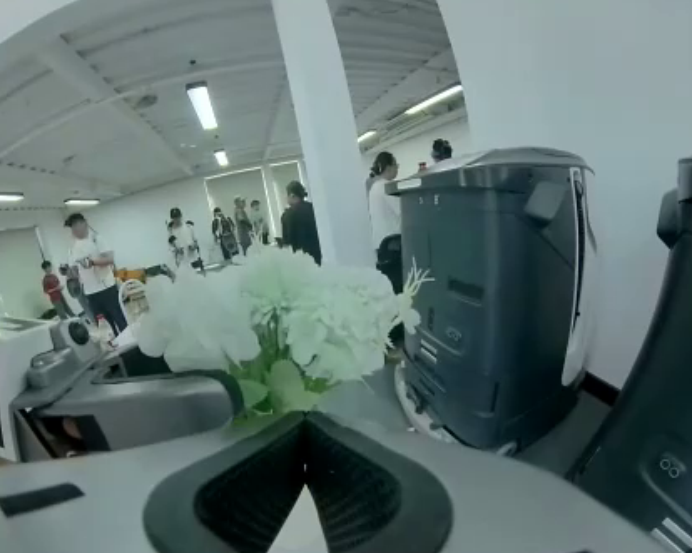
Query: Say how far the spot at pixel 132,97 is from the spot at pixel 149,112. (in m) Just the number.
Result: 0.50
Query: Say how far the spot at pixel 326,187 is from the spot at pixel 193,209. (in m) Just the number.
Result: 4.14
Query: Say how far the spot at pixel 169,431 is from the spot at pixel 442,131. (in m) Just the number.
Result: 5.60
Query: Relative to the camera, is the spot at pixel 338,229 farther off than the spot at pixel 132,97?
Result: no
